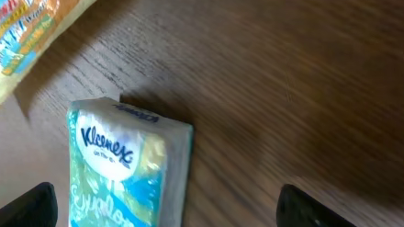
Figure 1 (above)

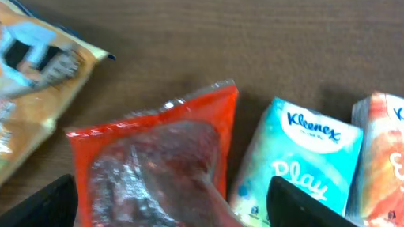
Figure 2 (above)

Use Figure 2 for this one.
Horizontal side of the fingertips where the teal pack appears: right
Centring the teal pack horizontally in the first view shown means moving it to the right.
